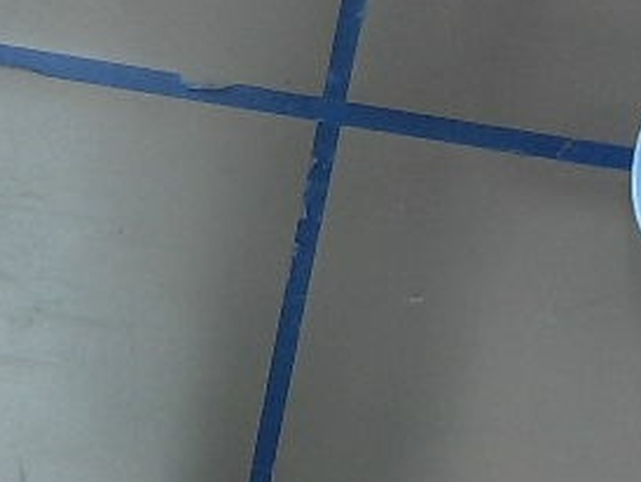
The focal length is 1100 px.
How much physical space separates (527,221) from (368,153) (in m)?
0.074

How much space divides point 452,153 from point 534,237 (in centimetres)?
5.1

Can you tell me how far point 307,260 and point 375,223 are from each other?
0.033m

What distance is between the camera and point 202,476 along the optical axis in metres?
0.479

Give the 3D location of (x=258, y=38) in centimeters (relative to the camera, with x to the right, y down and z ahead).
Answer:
(-2.6, -8.2, 44.9)

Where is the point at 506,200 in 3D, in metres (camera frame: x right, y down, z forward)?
(0.077, -0.017, 0.475)

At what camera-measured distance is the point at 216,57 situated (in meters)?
0.448

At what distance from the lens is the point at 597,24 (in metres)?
0.467

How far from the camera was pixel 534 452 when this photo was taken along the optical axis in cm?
49.8

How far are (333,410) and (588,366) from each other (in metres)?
0.113

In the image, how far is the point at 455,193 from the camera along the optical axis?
47.2 centimetres

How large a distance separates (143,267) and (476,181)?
144mm

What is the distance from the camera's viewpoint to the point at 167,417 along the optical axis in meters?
0.473

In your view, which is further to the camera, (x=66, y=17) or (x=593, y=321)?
(x=593, y=321)

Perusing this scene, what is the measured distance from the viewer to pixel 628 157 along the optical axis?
1.573 feet

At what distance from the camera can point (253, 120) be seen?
1.492 feet

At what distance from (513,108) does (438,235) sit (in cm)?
6.0

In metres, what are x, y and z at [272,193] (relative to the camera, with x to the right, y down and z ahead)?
(-0.020, -0.020, 0.461)

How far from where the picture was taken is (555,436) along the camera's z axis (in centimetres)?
49.8

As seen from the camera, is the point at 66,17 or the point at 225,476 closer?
the point at 66,17
